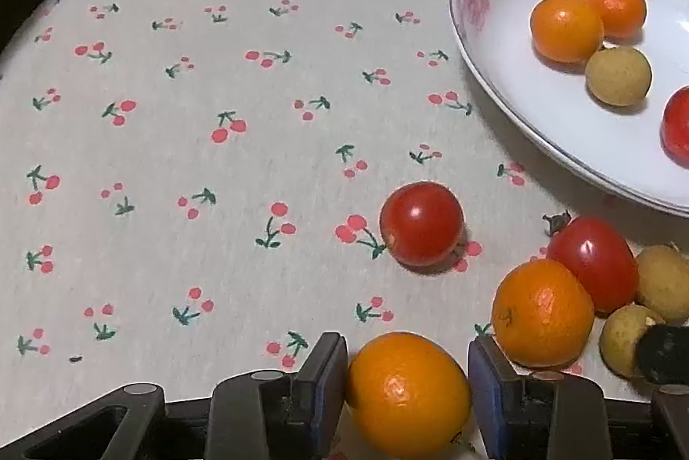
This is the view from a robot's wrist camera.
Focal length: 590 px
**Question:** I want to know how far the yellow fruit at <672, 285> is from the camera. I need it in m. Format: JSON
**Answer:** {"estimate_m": 0.198}

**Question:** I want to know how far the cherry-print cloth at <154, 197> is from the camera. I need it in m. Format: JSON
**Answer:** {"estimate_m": 0.202}

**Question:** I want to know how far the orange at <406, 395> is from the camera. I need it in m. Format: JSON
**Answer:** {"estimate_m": 0.137}

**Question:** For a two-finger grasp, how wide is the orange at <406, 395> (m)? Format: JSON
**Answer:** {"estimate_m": 0.032}

